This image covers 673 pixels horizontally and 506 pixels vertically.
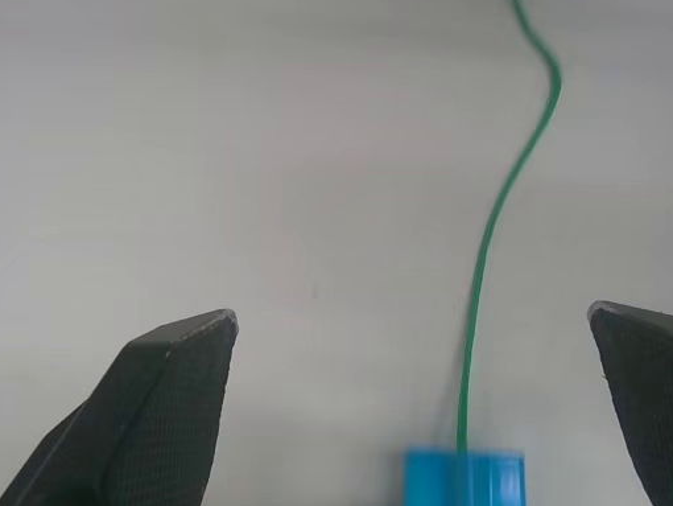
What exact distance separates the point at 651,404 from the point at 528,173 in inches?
4.52

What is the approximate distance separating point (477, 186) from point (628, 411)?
0.349ft

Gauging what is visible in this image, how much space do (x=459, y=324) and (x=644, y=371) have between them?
8.0 cm

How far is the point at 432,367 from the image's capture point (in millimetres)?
153

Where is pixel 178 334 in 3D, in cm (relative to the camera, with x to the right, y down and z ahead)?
(-2.4, 1.3, 8.2)

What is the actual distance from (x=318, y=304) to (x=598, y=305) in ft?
0.290

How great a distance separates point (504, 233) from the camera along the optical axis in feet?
0.559

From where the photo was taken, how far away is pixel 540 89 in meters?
0.192

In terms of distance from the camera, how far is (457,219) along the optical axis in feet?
0.573

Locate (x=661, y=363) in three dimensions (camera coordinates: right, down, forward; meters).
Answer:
(0.048, 0.016, 0.074)

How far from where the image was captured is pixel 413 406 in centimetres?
14.9

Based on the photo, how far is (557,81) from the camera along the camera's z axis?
0.632 feet

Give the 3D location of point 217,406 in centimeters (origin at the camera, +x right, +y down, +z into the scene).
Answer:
(-2.1, 2.7, 9.3)

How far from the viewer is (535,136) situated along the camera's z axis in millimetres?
184

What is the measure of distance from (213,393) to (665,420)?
72mm

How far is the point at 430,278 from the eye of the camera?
16.7cm

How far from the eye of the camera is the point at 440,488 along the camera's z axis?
123 millimetres

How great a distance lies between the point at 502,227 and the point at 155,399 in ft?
0.435
